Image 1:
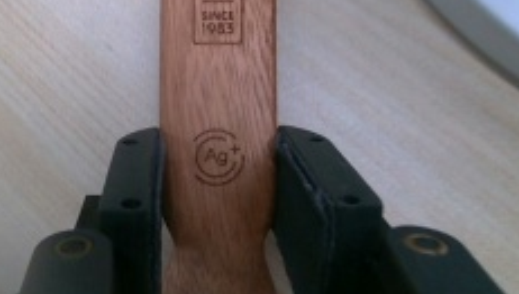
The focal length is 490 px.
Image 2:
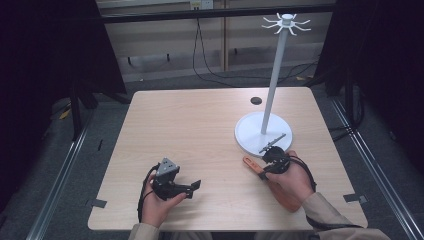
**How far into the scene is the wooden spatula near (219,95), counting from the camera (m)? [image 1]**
Approx. 0.090 m.

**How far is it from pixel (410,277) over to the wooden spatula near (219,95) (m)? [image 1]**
Approx. 0.044 m.

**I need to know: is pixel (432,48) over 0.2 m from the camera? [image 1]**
No.

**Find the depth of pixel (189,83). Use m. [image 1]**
Approx. 0.090 m.

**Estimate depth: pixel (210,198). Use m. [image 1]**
Approx. 0.090 m.

